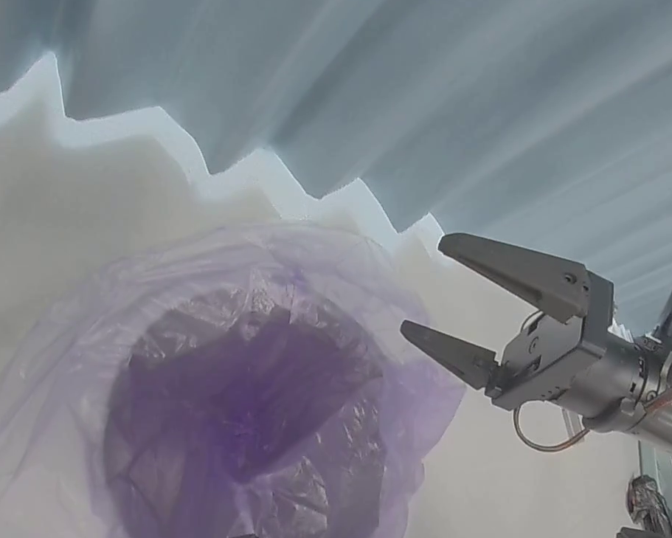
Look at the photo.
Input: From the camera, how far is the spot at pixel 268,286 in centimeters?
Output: Maybe 27.1 cm.
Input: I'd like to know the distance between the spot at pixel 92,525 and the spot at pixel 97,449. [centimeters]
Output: 3.6 cm or so.
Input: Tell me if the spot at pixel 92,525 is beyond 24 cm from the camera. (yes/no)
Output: No
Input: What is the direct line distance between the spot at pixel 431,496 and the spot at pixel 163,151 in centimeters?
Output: Around 67.7 cm, point to point.
